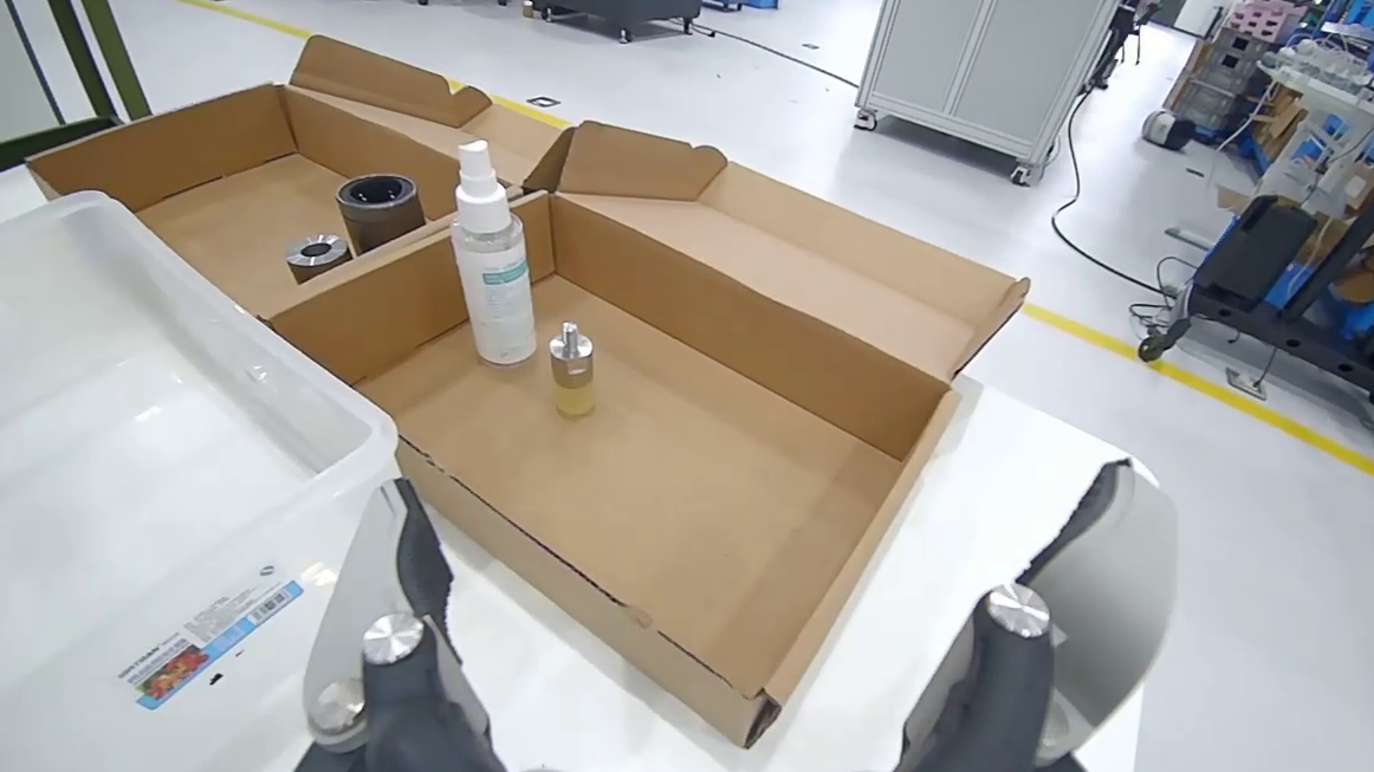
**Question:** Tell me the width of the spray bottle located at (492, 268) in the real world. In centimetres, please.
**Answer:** 3.9 cm

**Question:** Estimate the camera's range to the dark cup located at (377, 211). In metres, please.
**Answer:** 0.368 m

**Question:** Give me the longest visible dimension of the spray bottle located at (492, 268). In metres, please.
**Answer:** 0.136 m

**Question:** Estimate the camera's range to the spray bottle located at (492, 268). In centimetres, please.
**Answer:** 32.3 cm

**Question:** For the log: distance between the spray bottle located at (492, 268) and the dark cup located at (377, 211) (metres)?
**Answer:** 0.119 m

